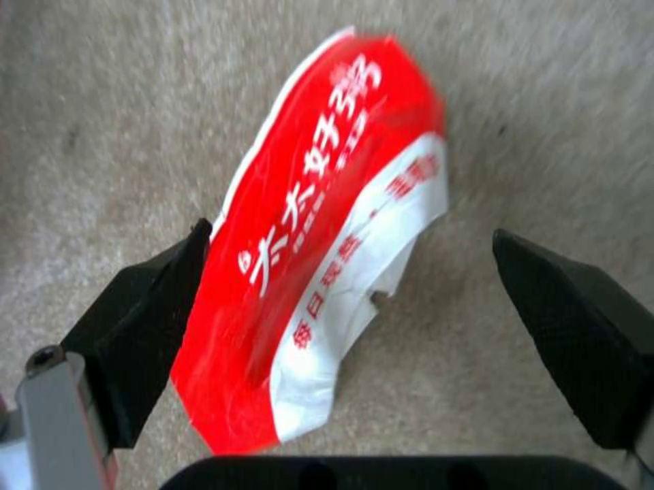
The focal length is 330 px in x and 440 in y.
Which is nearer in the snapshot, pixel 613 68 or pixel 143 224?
pixel 613 68

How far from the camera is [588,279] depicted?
0.086 meters

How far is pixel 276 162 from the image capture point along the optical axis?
138 mm

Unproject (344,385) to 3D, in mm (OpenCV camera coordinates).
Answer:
(8, 49, 153)

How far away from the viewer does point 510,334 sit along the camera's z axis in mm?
138

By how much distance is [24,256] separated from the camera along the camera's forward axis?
0.744ft

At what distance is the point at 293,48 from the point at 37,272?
0.203m

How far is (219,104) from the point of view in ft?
0.627

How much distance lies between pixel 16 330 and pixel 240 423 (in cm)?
18.5

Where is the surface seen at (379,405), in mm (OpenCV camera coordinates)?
(22, 54, 145)

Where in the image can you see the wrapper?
(321, 258)

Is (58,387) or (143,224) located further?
(143,224)

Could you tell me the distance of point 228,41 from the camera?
0.196m

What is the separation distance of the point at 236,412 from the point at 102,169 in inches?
6.32

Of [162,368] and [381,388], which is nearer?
[162,368]

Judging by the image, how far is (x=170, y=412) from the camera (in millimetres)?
170

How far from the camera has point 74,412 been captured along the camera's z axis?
0.198 ft

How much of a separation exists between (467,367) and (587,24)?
4.60 inches
